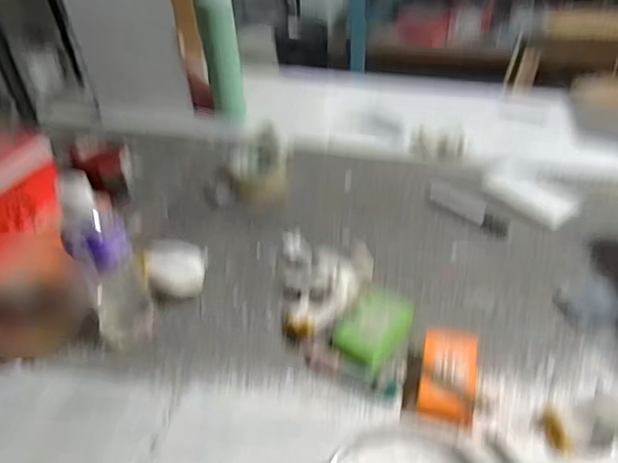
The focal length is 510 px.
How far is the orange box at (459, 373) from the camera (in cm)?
56.4
